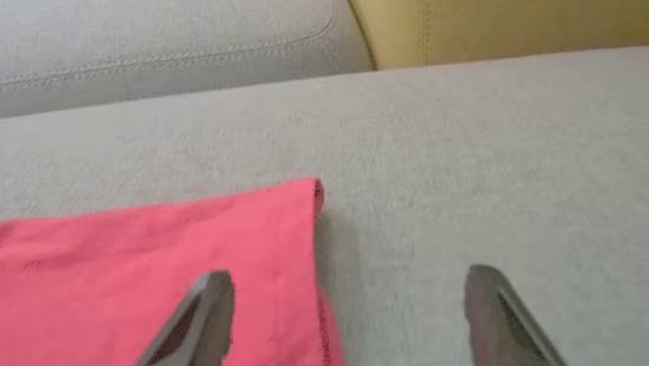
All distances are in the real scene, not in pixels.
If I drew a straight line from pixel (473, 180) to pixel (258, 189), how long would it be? About 9.4 centimetres apart.
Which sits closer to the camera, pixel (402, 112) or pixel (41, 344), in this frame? Closer: pixel (41, 344)
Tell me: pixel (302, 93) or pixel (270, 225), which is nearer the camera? Going with pixel (270, 225).
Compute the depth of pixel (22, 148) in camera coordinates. 32.0 centimetres from the camera.
